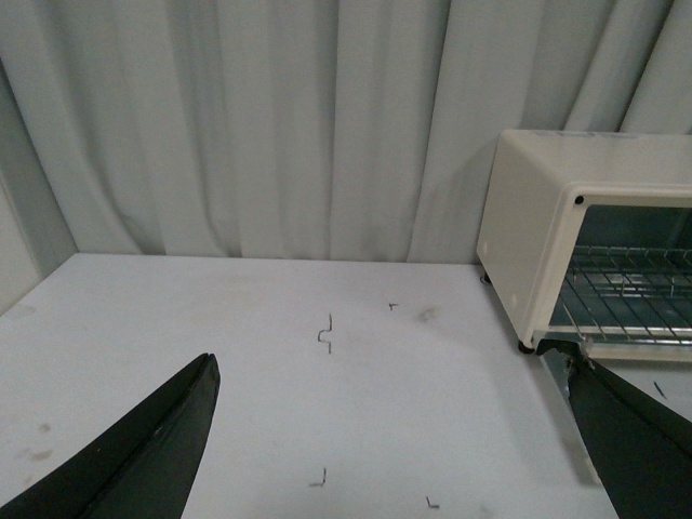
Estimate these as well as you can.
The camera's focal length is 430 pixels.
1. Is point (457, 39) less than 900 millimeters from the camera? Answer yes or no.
yes
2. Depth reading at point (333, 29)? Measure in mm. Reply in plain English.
The depth is 460 millimeters.
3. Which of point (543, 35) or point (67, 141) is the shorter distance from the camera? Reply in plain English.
Point (543, 35), by the look of it.
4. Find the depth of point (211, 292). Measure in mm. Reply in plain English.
The camera is 561 millimeters from point (211, 292).
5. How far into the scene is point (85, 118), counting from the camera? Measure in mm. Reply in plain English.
The depth is 521 millimeters.
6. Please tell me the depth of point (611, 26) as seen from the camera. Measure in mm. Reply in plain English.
Roughly 458 millimeters.
